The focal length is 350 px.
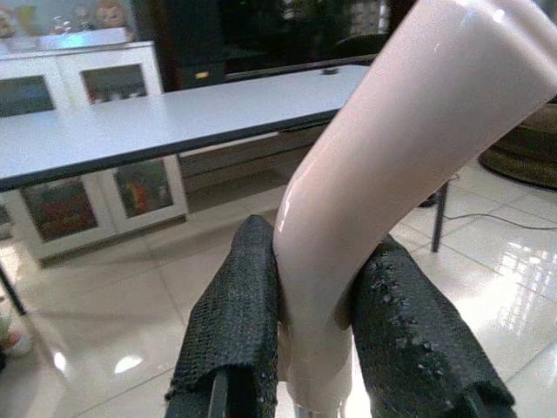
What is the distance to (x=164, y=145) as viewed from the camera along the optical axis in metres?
0.678

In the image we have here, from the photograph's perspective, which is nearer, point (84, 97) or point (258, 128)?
point (258, 128)

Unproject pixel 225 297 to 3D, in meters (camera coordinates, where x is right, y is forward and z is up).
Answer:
(-0.009, 0.060, -0.016)

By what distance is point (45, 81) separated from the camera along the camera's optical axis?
1224mm

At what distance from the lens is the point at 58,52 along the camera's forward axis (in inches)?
47.67

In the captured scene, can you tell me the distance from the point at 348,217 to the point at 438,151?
0.063 feet

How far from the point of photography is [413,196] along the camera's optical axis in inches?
2.57

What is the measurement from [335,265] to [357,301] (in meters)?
0.011

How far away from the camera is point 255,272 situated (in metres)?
0.066

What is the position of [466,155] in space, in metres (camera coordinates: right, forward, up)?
(0.034, 0.063, 0.009)

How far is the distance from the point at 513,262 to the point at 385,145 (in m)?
1.427

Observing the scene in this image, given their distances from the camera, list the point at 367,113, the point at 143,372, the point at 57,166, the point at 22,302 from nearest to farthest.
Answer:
the point at 367,113, the point at 57,166, the point at 143,372, the point at 22,302

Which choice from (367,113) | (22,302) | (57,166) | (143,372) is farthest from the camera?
(22,302)

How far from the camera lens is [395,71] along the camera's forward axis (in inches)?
2.41

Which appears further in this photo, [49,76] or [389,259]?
[49,76]

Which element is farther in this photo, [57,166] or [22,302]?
[22,302]

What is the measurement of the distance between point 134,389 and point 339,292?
105.2 centimetres

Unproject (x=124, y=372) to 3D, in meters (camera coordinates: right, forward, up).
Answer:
(-0.432, 0.979, -0.462)

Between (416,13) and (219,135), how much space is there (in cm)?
68.2

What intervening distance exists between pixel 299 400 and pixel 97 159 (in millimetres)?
650

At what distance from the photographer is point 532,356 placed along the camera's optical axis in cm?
92.7

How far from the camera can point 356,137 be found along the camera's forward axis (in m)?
0.064

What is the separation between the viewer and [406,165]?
0.061 m
